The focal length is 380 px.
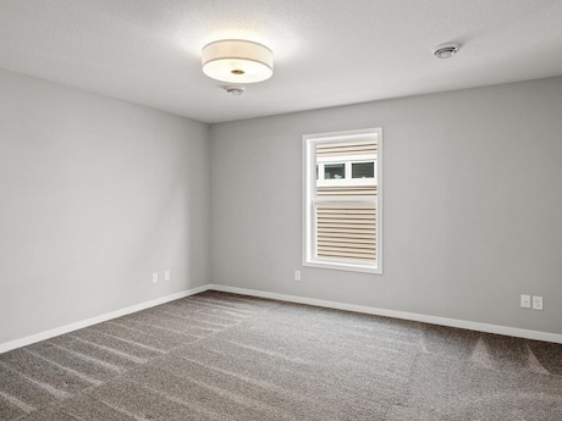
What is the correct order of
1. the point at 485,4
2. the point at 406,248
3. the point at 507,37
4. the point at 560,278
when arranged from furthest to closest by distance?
1. the point at 406,248
2. the point at 560,278
3. the point at 507,37
4. the point at 485,4

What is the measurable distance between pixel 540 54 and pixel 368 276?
2.74m

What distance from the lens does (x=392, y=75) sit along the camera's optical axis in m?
3.56

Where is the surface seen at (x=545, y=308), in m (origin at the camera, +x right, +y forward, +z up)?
(2.50, 3.69, -0.92)

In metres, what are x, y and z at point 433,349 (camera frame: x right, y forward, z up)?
(1.36, 3.47, -1.24)

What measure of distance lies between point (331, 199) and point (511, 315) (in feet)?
7.54

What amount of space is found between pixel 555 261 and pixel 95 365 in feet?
13.7

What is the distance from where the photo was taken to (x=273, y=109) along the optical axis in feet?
15.9

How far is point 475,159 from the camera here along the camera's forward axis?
3.94m

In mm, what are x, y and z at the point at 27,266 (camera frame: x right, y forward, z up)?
(-2365, 3556, -522)

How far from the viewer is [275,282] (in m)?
5.22

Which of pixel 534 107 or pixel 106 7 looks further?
pixel 534 107

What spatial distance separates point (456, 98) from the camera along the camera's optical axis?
4.03 m

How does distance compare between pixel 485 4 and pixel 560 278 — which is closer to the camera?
pixel 485 4

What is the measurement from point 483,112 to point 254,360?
326 cm

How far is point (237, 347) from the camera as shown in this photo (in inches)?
138

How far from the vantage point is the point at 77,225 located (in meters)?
3.98

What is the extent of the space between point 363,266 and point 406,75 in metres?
2.24

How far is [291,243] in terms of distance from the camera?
509cm

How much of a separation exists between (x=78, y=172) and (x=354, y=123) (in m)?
3.14

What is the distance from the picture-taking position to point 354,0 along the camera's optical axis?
7.32ft

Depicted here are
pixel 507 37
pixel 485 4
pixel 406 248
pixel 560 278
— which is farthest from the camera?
pixel 406 248
